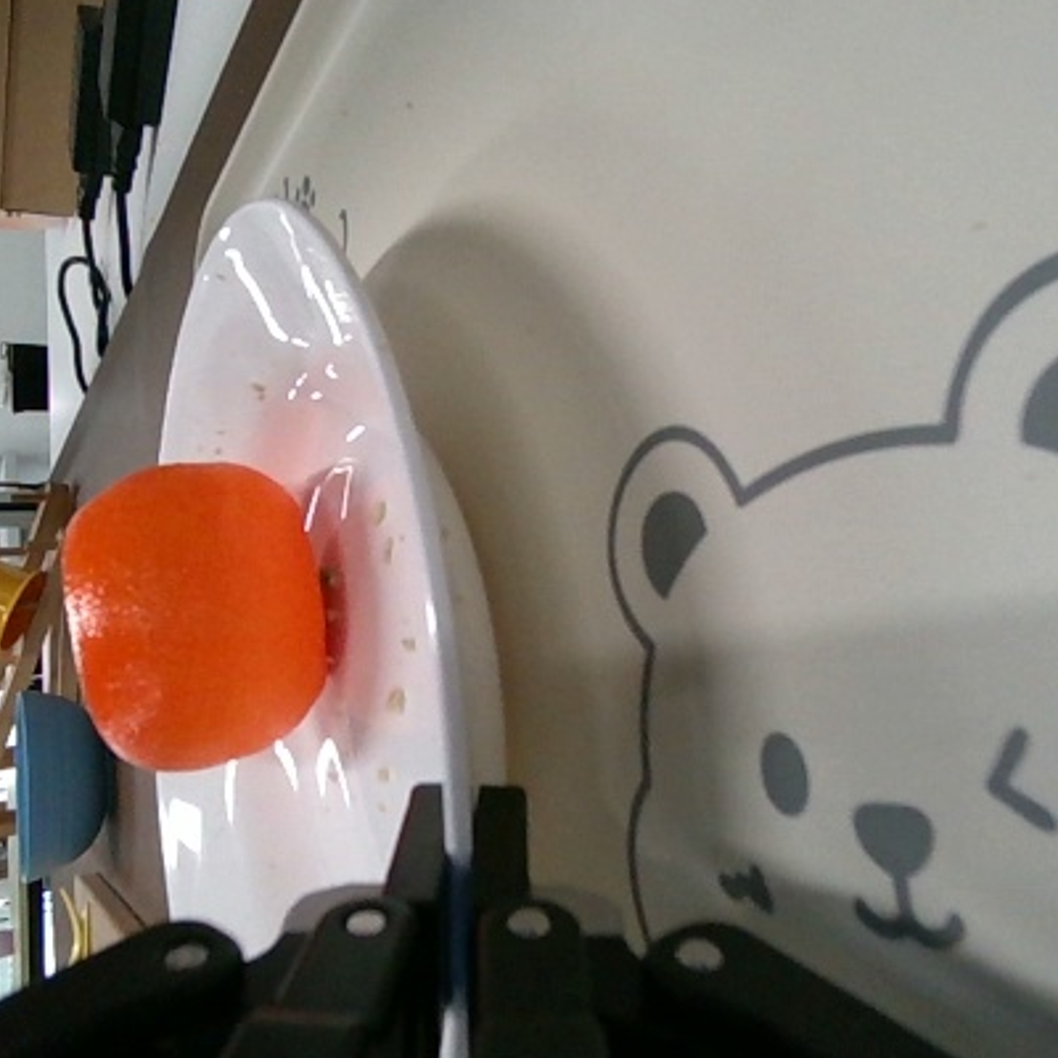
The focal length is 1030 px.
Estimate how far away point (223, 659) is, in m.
0.239
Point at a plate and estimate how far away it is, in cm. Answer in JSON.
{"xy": [286, 387], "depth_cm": 26.3}
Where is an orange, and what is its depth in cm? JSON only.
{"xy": [186, 564], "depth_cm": 23.6}
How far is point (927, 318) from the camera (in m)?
0.117
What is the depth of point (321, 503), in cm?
26.2
